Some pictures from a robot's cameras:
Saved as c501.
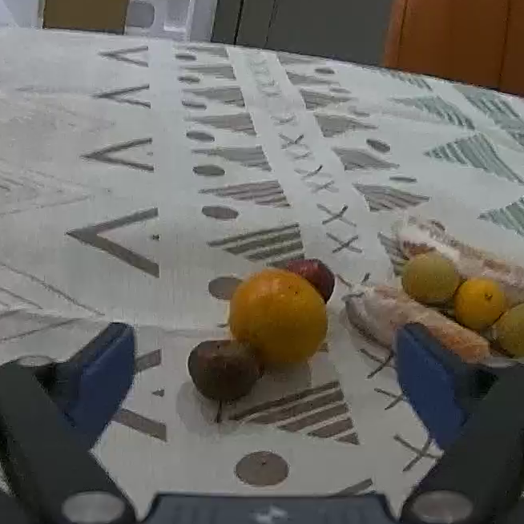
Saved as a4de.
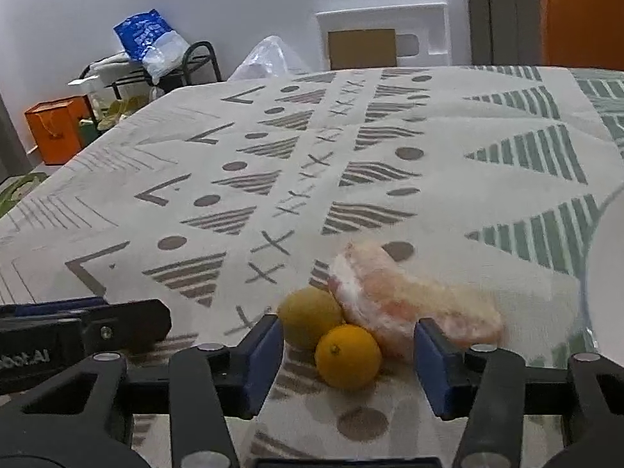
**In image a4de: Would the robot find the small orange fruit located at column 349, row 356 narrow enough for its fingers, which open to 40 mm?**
yep

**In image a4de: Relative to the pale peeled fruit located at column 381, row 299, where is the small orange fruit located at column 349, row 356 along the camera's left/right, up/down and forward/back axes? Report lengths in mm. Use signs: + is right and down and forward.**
(-13, +18, -21)

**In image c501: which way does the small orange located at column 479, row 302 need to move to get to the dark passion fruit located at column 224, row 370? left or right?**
left

